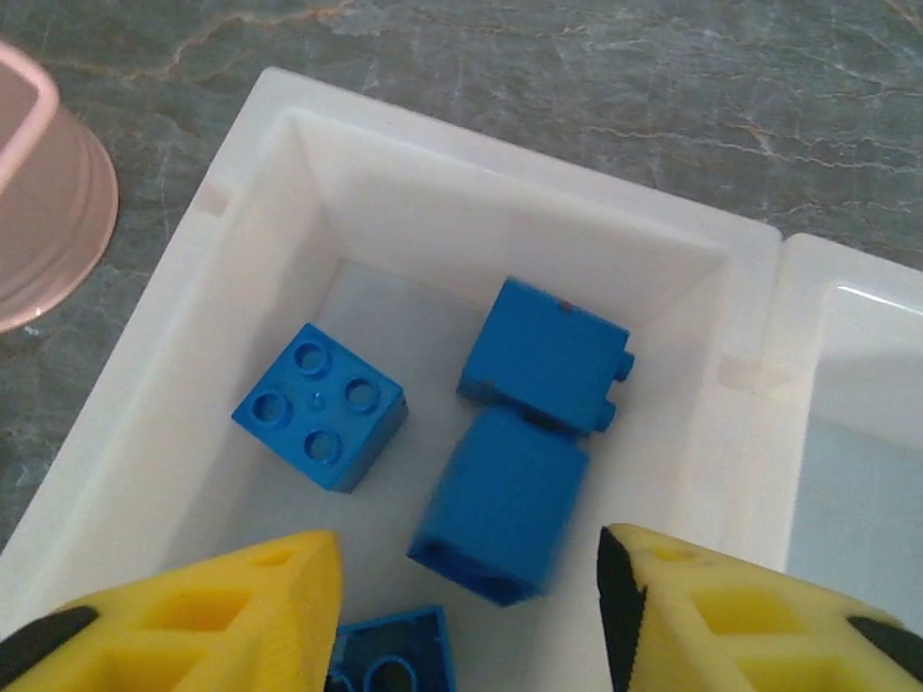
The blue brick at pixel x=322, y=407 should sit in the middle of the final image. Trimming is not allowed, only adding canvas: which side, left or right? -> Left.
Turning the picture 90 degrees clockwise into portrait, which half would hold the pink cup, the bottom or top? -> Top.
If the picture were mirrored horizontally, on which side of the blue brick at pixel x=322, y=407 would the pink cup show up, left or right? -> Right.
